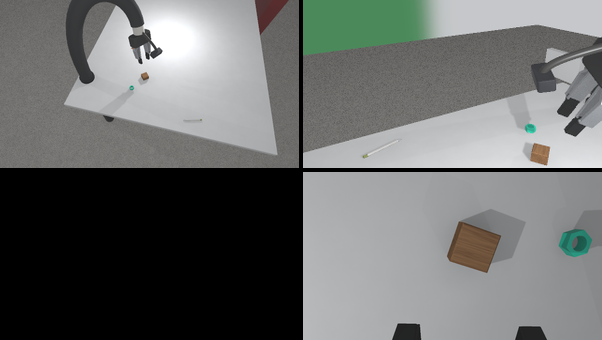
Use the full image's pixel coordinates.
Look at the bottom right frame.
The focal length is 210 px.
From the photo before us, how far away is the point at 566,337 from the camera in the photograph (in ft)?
0.844

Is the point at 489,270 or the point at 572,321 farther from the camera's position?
the point at 572,321

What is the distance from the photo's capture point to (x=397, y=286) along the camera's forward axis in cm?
21.8

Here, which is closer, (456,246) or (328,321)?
(456,246)

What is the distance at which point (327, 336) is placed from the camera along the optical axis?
0.716 feet

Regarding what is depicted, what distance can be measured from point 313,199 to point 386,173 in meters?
0.070

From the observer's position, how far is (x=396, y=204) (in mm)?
203

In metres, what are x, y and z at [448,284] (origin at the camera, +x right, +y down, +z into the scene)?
(-0.004, 0.030, 0.225)

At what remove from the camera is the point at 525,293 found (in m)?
0.239

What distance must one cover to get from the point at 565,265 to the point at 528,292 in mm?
53

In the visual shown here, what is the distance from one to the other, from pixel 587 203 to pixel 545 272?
0.087m

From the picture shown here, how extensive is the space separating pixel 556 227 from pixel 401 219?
163 mm

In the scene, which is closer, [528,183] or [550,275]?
[528,183]

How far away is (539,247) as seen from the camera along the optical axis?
231mm

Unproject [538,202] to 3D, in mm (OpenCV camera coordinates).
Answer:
(89, -56, 221)

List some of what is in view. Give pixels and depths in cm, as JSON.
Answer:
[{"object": "block", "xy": [473, 247], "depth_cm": 19.2}, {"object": "nut", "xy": [580, 245], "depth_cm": 23.0}]

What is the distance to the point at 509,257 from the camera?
22.8cm

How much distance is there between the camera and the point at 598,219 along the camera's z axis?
0.766 ft
